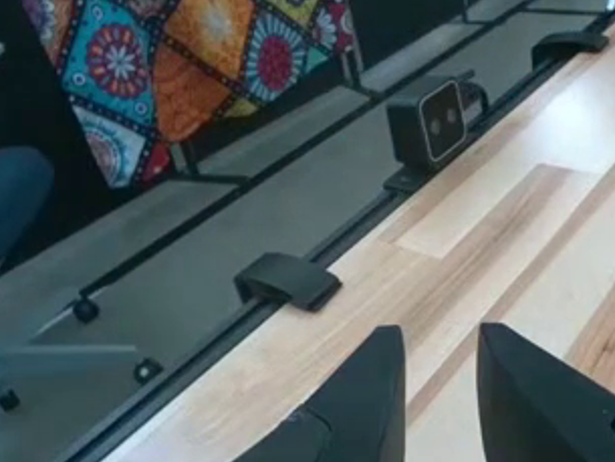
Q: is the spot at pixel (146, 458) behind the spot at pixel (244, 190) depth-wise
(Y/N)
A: N
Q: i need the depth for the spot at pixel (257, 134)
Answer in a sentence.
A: The camera is 273.6 cm from the spot at pixel (257, 134).
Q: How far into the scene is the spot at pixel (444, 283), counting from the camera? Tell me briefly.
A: Looks like 33.0 cm.
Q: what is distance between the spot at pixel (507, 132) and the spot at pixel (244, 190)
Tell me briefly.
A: ~192.7 cm
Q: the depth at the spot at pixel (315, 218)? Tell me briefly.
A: 207.8 cm or so.
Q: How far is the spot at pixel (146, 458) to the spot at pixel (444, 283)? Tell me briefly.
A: approx 16.1 cm
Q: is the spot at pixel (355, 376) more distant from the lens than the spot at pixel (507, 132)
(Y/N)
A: N
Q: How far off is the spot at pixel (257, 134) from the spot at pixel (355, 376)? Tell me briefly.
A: Looks like 269.3 cm.
